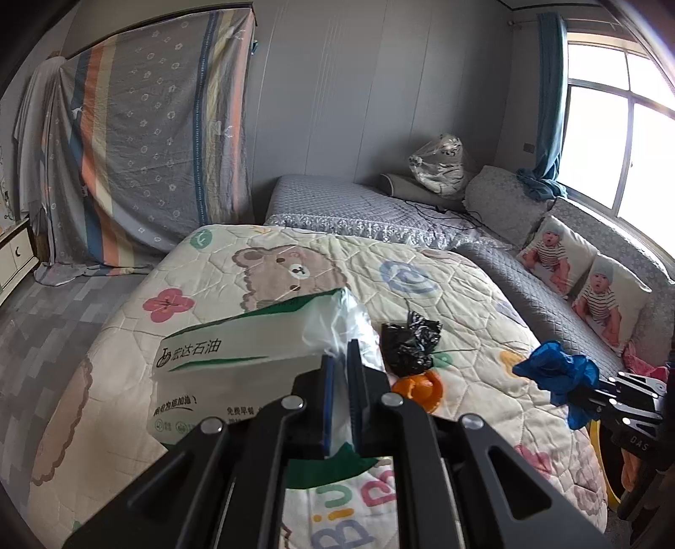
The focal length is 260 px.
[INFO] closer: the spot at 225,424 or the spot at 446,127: the spot at 225,424
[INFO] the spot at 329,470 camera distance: 0.3 feet
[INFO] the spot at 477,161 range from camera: 6.5 feet
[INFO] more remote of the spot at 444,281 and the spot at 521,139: the spot at 521,139
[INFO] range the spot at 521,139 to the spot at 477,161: 1.7 feet
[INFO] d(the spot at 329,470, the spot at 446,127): 7.9 feet
